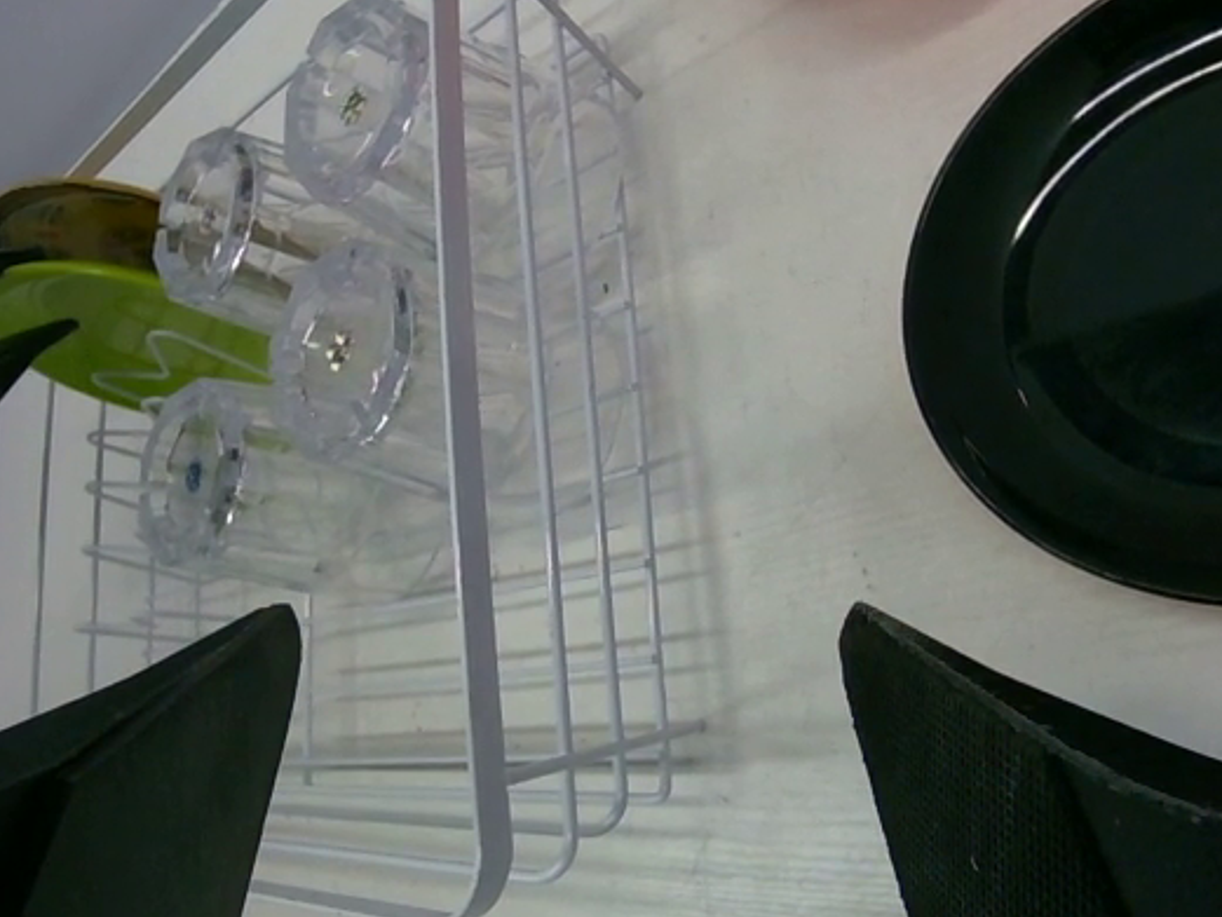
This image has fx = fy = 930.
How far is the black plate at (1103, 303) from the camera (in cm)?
22.8
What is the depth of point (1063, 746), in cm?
8.6
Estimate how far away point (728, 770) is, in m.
0.29
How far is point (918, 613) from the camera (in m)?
0.26
